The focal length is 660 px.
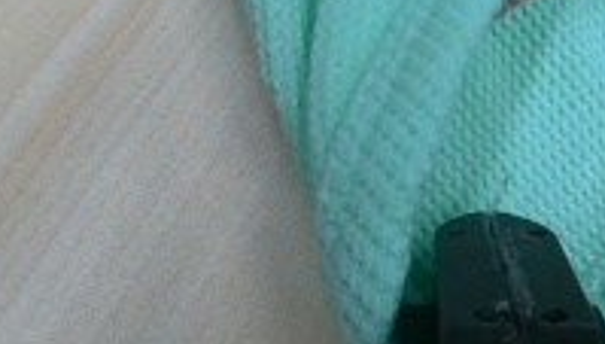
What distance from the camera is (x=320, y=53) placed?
10.1 cm

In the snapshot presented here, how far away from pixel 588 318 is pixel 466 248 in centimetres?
2.1

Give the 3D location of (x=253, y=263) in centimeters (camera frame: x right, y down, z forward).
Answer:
(-0.8, 1.6, 11.4)

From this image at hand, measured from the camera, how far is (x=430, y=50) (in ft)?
0.316

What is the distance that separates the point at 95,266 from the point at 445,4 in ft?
0.231

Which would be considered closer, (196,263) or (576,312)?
(576,312)

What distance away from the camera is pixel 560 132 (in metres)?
0.101

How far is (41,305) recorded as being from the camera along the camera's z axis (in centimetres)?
11.4

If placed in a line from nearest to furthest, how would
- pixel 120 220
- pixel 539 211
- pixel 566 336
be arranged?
pixel 566 336
pixel 539 211
pixel 120 220

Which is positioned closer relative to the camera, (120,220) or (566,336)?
(566,336)

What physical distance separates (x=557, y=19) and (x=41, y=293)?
0.097 meters

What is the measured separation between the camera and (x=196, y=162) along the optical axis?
122mm

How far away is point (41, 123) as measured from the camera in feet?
0.413

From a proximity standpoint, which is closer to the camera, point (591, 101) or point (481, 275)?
point (481, 275)

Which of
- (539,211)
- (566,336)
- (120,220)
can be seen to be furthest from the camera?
(120,220)

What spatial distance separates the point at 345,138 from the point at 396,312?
2.5cm

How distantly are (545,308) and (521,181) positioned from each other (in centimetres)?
2.9

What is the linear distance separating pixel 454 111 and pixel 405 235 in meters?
0.026

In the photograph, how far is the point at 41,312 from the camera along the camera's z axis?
0.372ft

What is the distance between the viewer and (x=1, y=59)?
0.430 feet

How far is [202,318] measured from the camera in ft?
0.366

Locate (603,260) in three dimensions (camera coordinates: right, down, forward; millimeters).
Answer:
(45, 13, 93)

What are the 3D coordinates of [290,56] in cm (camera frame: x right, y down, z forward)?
(-0.1, -1.8, 10.5)
